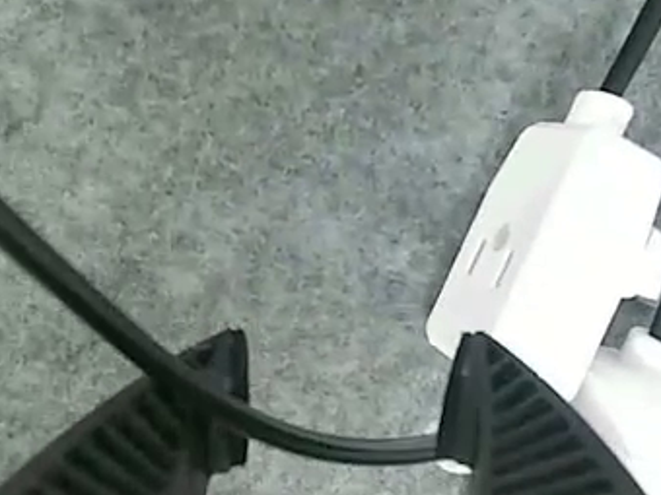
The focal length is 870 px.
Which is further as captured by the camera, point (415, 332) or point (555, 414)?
point (415, 332)

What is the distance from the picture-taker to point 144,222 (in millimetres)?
176

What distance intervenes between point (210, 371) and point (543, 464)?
0.045 metres

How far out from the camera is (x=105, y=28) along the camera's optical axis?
0.170 metres

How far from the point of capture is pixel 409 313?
0.184m

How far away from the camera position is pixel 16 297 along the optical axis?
17.7 centimetres

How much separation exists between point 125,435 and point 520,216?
0.286ft

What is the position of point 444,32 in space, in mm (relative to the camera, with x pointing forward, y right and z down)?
(176, 23, -44)

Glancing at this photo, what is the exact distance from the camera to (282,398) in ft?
0.606

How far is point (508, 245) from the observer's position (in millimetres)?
163

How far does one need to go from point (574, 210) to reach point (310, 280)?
5.6 cm

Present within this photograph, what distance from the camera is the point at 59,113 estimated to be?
172 millimetres

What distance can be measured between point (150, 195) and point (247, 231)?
0.021 m

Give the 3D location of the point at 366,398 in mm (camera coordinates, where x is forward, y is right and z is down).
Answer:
(186, 8, 32)

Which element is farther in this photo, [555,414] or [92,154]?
[92,154]

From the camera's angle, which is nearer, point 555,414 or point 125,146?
point 555,414

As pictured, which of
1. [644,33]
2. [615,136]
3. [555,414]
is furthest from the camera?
[644,33]

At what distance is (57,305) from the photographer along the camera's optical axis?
0.583 feet

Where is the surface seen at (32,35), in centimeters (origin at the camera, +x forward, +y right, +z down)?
(16.9, -5.8, -4.1)

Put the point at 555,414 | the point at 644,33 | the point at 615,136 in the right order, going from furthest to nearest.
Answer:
the point at 644,33, the point at 615,136, the point at 555,414

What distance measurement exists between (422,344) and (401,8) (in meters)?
0.070

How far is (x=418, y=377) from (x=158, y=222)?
6.4 centimetres

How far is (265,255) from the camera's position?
18.0cm
